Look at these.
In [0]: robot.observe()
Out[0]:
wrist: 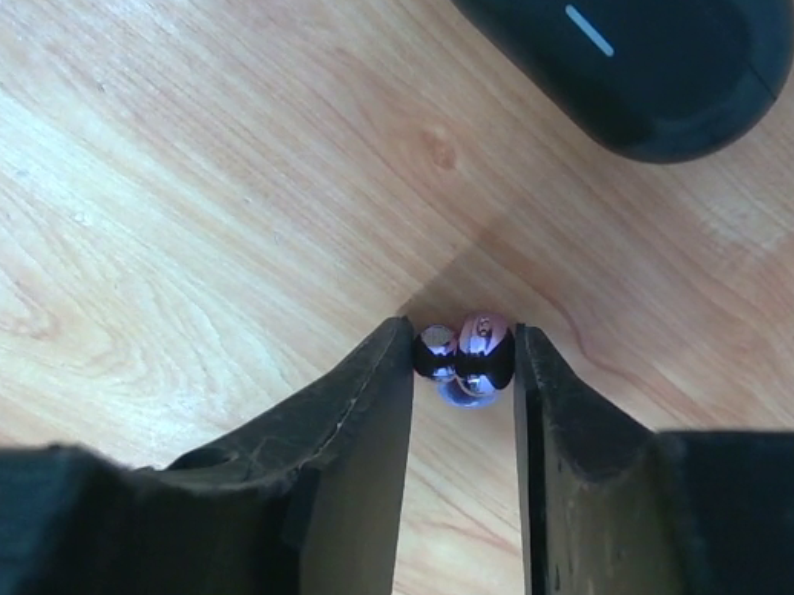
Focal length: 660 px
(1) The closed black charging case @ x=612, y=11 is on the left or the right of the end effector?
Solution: right
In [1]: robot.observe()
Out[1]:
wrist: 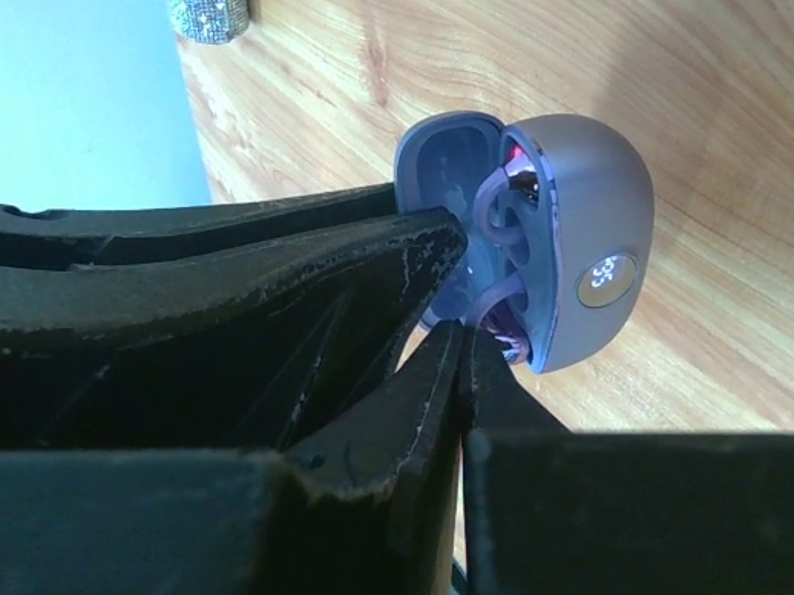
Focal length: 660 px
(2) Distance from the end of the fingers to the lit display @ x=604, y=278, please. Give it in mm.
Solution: 35
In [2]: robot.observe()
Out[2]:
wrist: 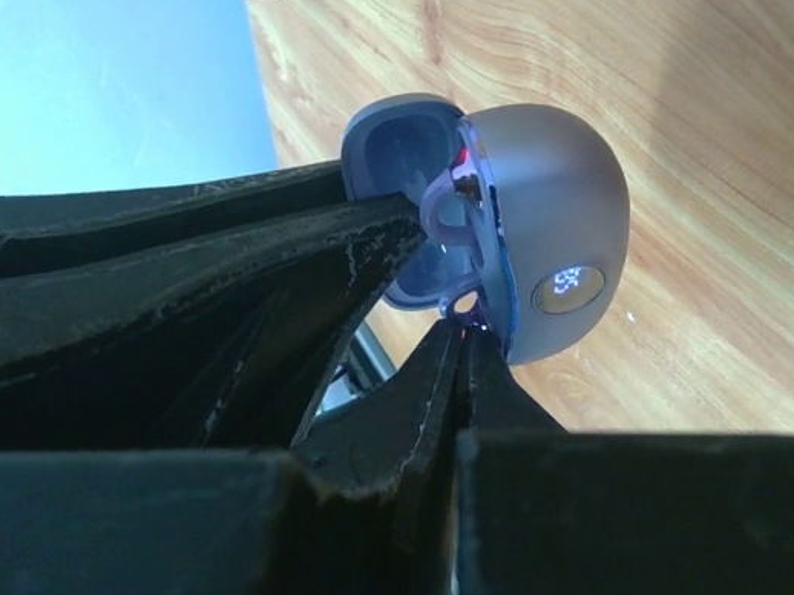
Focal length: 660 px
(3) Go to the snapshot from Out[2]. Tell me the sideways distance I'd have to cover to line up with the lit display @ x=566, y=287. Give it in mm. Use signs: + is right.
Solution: 21
